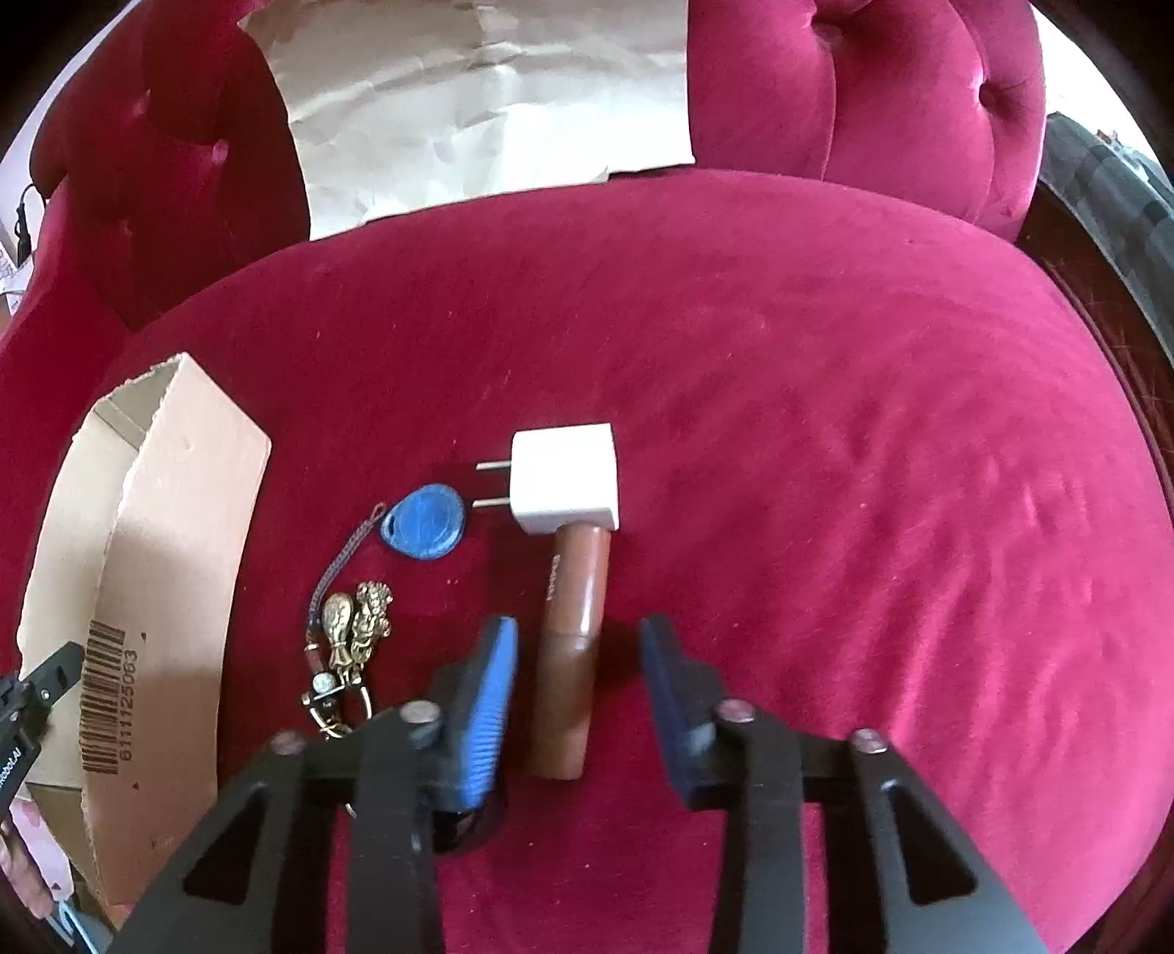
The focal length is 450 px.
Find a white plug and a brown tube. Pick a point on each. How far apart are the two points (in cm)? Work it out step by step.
White plug: at (567, 479), depth ~ 12.7 cm
Brown tube: at (571, 646), depth ~ 11.9 cm
Gap across the image ~ 4.6 cm
Depth gap = 12.7 - 11.9 = 0.8 cm
Straight-line distance = sqrt(gap across the image**2 + depth gap**2) = sqrt(4.6**2 + 0.8**2) = 4.7 cm
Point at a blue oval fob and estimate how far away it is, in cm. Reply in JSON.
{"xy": [428, 522], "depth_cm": 15.0}
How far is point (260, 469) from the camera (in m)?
0.168
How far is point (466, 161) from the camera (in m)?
0.251
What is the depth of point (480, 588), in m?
0.143
